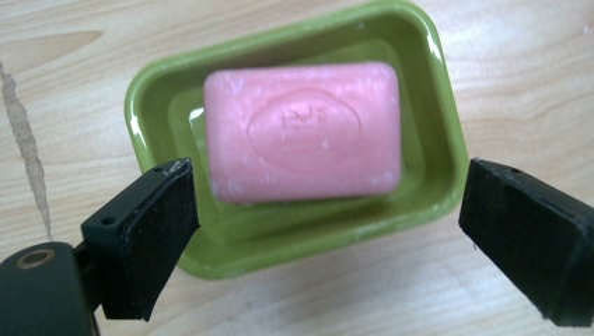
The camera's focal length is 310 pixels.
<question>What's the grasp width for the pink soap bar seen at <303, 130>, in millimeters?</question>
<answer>about 50 mm</answer>
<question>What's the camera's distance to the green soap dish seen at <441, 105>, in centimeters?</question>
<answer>about 12 cm</answer>
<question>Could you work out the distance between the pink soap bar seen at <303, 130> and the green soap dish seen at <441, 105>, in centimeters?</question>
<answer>about 6 cm</answer>
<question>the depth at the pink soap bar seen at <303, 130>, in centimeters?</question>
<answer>about 11 cm</answer>
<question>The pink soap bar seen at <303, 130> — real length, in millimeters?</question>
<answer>about 73 mm</answer>
